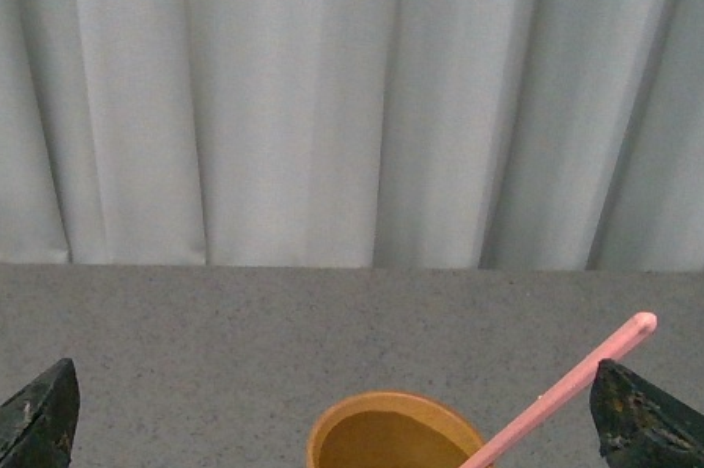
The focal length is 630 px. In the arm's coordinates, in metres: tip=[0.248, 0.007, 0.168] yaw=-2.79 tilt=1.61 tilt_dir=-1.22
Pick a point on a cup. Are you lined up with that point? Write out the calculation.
Cup: at (381, 448)
Where the gripper would land if lowered straight down: below the picture
Offset right in the picture: about 0.043 m
Offset up in the picture: about 0.157 m
Picture right, in the arm's axes = (cos(yaw), sin(yaw)) = (cos(-2.79), sin(-2.79)) = (-0.939, -0.344)
Picture up, in the arm's axes = (-sin(yaw), cos(yaw)) = (0.344, -0.939)
Move = offset right * picture right + offset up * picture up = 0.043 * (-0.939, -0.344) + 0.157 * (0.344, -0.939) = (0.014, -0.162) m
Target = tip + move = (0.248, 0.007) + (0.014, -0.162) = (0.262, -0.155) m
Length of the move = sqrt(0.014^2 + (-0.162)^2) = 0.163 m
Lined up (within 0.02 m)? 0.163 >= 0.02, so no
